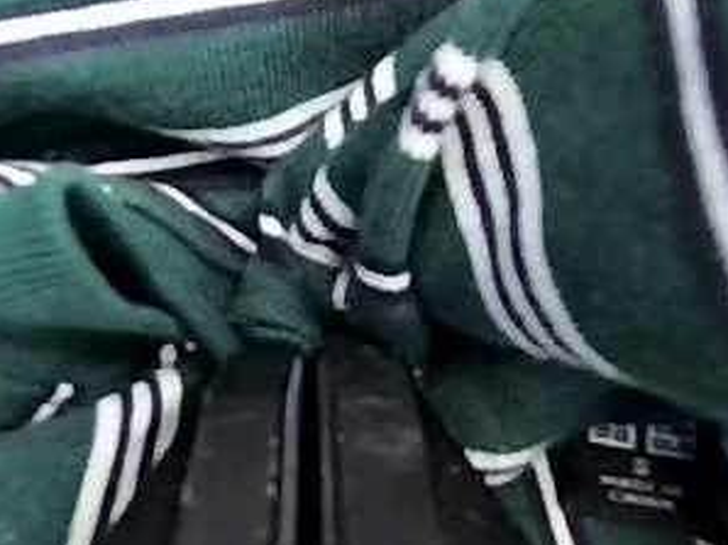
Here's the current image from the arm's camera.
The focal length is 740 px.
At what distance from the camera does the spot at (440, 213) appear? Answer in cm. 7.5
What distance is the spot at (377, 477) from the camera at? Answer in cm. 6.7
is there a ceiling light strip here no
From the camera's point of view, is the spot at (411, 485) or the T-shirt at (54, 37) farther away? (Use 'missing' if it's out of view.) T-shirt at (54, 37)
